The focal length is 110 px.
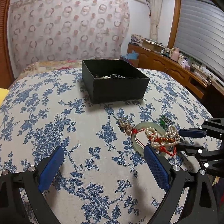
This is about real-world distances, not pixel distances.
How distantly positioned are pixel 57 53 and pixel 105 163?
210.6 centimetres

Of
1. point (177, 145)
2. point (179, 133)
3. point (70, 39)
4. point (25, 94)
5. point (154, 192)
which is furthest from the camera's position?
point (70, 39)

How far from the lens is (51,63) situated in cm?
107.5

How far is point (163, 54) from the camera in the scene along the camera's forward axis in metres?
1.521

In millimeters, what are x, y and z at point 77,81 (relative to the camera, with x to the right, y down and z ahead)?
(-94, -85, 274)

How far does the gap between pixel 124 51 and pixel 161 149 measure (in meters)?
2.409

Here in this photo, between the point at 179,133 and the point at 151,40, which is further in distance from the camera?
the point at 151,40

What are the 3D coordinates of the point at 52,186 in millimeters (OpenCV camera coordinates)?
(-70, 90, 90)

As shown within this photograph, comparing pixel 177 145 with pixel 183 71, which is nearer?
pixel 177 145

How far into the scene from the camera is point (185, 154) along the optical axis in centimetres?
15.4

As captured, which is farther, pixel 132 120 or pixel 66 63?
pixel 66 63

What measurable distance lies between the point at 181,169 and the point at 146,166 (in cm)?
7.7

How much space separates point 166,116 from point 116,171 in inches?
6.81

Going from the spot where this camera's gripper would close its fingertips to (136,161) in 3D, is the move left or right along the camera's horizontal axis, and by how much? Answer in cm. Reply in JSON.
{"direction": "right", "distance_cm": 4.5}

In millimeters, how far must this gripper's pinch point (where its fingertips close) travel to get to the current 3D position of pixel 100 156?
21

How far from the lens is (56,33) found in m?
1.296

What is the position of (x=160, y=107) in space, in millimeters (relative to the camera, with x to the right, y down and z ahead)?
(121, -12, 246)

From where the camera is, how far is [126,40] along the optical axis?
1.927 meters

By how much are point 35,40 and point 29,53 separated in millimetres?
278

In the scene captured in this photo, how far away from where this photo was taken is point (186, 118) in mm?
234

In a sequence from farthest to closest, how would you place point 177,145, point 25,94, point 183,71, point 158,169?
point 183,71, point 25,94, point 177,145, point 158,169

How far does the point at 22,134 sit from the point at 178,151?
0.280m

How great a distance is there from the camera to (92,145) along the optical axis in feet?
0.477

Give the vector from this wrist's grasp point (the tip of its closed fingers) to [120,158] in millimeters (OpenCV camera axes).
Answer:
(23, 24, 9)

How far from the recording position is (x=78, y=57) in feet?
5.915

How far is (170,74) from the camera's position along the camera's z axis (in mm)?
1305

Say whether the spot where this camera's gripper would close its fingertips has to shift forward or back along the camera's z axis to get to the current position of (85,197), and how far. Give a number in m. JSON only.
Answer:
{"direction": "back", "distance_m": 0.038}
